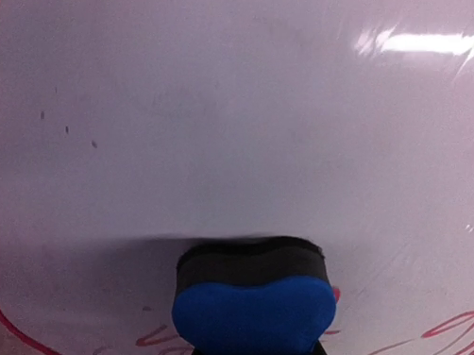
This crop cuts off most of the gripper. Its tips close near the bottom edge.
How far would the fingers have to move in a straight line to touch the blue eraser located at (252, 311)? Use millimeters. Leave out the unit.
32

